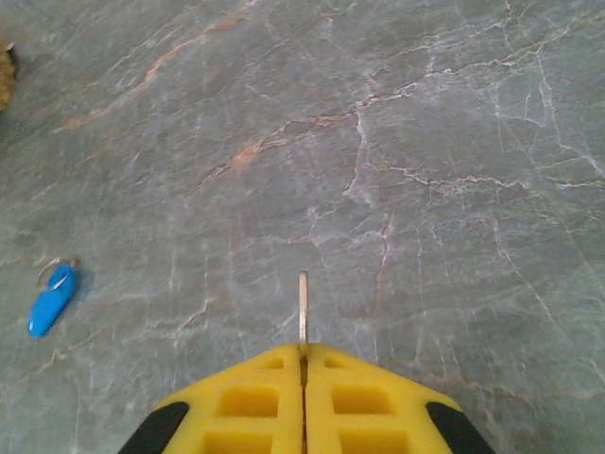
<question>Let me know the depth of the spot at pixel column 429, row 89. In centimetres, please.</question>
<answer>Around 15.4 centimetres</answer>
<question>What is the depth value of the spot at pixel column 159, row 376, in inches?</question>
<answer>Around 6.6 inches</answer>
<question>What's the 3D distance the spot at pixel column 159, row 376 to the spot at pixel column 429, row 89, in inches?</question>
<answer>Around 6.9 inches</answer>
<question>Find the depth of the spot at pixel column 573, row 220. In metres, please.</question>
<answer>Around 0.118 metres</answer>
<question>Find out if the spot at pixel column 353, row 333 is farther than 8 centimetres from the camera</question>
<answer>Yep</answer>
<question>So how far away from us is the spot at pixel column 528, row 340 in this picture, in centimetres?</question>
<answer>Around 11.4 centimetres</answer>
